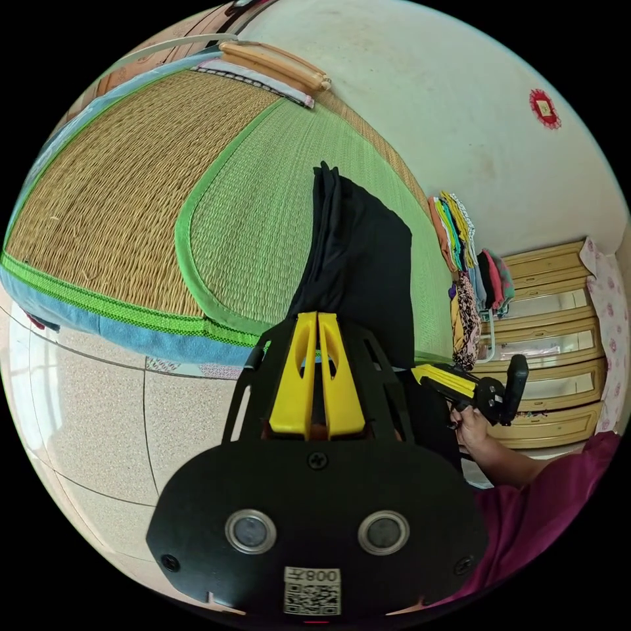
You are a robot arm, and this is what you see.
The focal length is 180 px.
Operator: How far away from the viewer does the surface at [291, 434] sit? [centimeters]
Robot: That's 6.0 centimeters.
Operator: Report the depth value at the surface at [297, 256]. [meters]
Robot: I'd say 0.243 meters.
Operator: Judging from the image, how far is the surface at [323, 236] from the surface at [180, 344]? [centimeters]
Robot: Roughly 23.2 centimeters in a straight line.
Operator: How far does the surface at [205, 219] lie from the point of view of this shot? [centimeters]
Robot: 16.4 centimeters from the camera.
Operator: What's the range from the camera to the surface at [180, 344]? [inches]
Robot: The depth is 6.3 inches.
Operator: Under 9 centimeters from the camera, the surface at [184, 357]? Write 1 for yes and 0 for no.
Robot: 0
